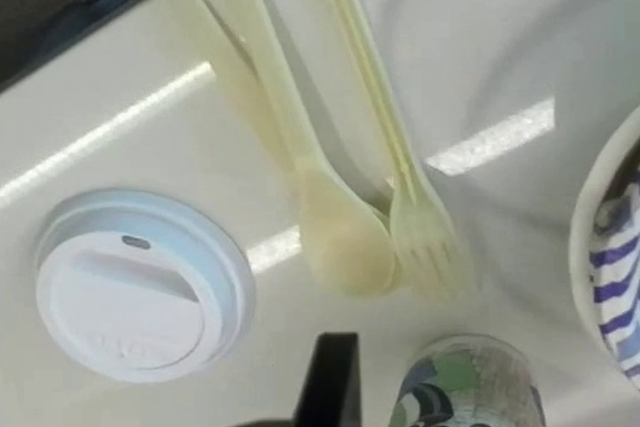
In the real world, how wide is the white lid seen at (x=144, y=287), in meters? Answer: Around 0.087 m
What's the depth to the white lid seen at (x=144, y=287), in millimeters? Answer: Around 358 mm
